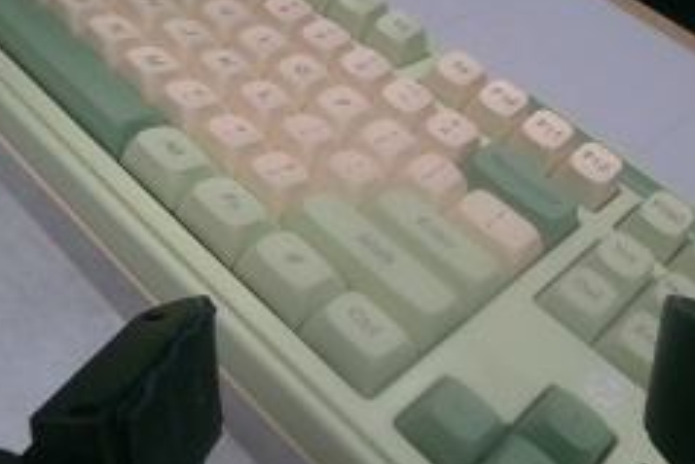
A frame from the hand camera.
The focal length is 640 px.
Operator: After swapping the green key at [448, 424] with the long green bar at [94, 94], is the long green bar on the left or right side of the green key at [448, 424], as seen by the camera?
Robot: Right.
Operator: If y grows downward from the top of the photo, does the Ctrl key at [351, 334] have a smaller y than the long green bar?
Robot: No.
Operator: If the robot shifts sideways to the camera's right, does it go toward or away from the long green bar?
Robot: Away from.
